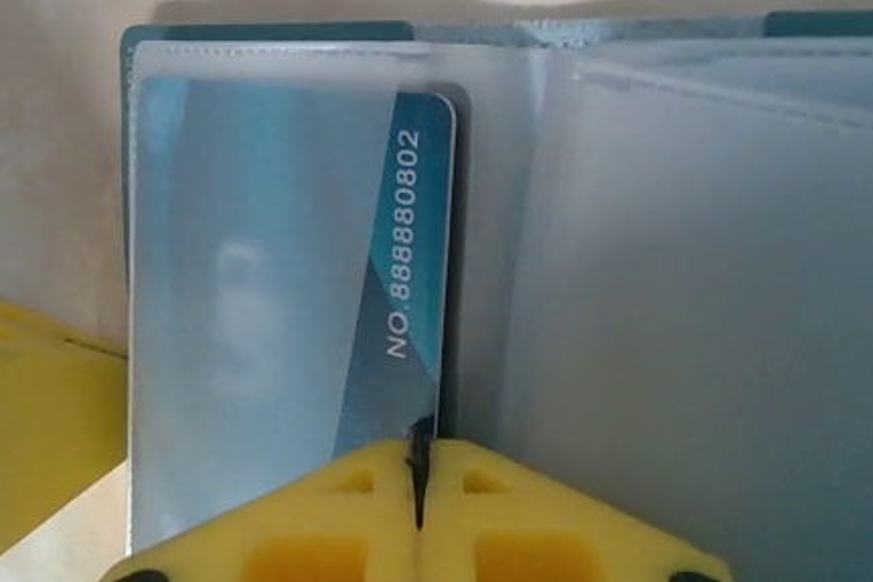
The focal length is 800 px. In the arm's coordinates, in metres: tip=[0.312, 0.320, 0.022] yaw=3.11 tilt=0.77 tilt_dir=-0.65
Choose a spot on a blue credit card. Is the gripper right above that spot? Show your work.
Blue credit card: at (414, 238)
Where the gripper would land: (474, 456)
Error right in the image ≈ -0.001 m
Error up in the image ≈ 0.029 m
Image right, in the arm's axes = (cos(yaw), sin(yaw)) = (cos(3.11), sin(3.11)) = (-1.000, 0.032)
Image up, in the arm's axes = (-sin(yaw), cos(yaw)) = (-0.032, -1.000)
Move = error right × image right + error up × image up = -0.001 × (-1.000, 0.032) + 0.029 × (-0.032, -1.000) = (0.000, -0.029) m
Target = tip + move = (0.312, 0.320) + (0.000, -0.029) = (0.312, 0.291) m
Distance to move = √(0.000² + (-0.029)²) = 0.029 m
Lined up (within 0.02 m)? 0.029 ≥ 0.02, so no
